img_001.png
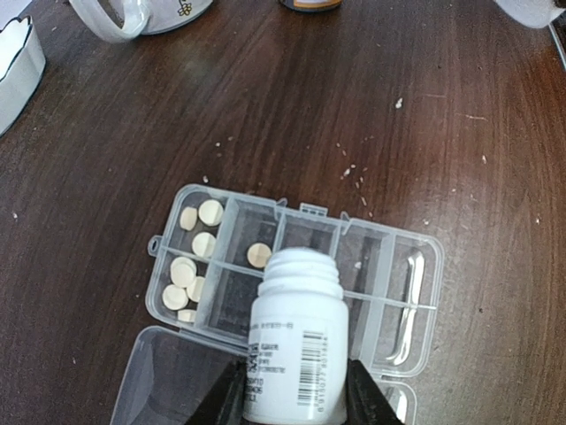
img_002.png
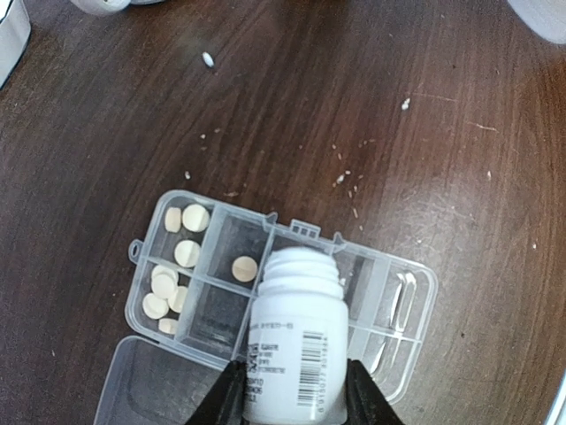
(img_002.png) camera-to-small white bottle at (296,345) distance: 7.8 centimetres
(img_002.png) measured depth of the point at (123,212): 13.6 centimetres
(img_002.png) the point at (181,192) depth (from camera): 12.6 centimetres
